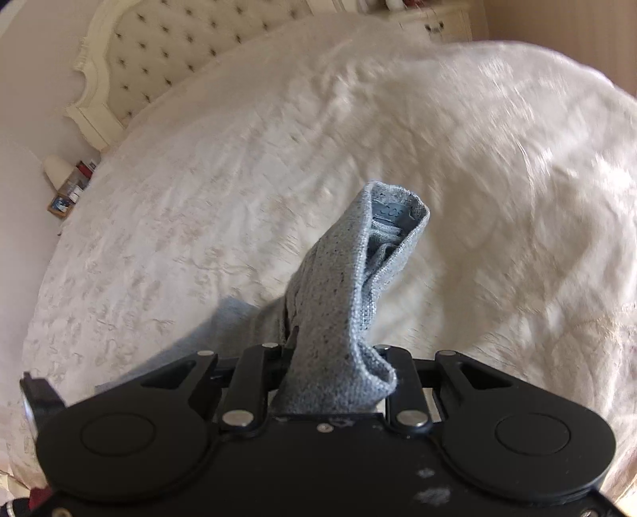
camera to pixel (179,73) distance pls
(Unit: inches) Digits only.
52.7
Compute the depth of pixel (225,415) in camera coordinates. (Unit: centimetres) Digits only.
5.7
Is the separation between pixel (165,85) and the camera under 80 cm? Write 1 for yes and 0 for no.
0
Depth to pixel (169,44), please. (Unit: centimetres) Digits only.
118.4
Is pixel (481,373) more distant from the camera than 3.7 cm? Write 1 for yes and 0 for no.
1
